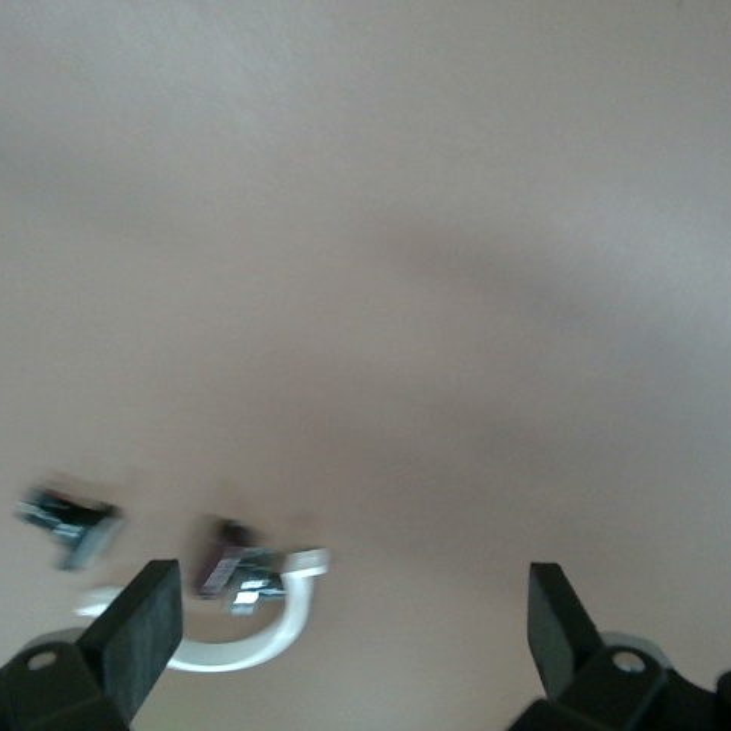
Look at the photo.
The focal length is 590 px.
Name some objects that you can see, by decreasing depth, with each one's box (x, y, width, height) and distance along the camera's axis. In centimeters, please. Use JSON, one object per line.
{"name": "white curved plastic part", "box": [76, 548, 253, 125], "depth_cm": 46.5}
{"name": "black plastic part", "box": [193, 519, 64, 81], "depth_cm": 45.1}
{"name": "black plastic part", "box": [18, 487, 104, 84], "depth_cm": 44.7}

